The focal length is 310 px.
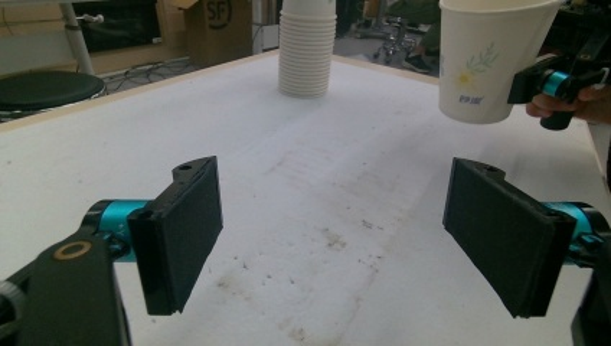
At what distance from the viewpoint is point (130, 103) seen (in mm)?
379

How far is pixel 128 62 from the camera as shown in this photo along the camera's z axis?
2.358 meters

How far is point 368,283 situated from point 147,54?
2.790 metres

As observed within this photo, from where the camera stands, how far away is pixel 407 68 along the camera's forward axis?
2.787 meters

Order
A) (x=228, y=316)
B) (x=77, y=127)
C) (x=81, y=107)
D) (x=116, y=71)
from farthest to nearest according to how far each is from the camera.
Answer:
(x=116, y=71)
(x=81, y=107)
(x=77, y=127)
(x=228, y=316)

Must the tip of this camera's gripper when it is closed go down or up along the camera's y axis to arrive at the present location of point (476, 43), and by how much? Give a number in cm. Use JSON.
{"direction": "up", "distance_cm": 9.4}

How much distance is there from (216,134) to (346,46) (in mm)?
3223

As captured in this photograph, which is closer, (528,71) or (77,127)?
(528,71)

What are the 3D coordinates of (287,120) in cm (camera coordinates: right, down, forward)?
(-2.1, -6.1, 36.5)

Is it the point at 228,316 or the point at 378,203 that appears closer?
the point at 228,316

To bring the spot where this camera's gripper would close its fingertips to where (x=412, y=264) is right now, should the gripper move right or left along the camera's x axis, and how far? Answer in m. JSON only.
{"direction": "right", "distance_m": 0.059}

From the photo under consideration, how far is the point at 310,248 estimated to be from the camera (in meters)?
0.207

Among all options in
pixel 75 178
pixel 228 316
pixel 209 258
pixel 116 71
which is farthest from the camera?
pixel 116 71

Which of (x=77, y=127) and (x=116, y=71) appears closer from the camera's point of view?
(x=77, y=127)

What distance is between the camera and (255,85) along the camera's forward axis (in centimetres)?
45.5

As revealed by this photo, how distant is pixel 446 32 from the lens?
22.3cm

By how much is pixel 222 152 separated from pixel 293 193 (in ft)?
0.296

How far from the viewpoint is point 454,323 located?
16.9cm

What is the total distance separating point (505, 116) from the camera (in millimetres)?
234

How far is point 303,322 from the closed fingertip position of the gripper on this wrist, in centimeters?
8.8

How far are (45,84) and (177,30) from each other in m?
1.854

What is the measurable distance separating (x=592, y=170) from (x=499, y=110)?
18.5cm

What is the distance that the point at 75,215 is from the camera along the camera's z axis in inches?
8.52

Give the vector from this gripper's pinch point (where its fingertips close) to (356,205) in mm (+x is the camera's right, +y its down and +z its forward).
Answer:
(30, 18, 133)

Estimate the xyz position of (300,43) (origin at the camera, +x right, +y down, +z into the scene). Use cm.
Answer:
(-0.6, -16.0, 38.7)

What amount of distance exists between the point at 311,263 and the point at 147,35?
9.252 feet

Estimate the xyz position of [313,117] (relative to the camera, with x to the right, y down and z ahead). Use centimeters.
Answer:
(0.9, -6.7, 37.8)
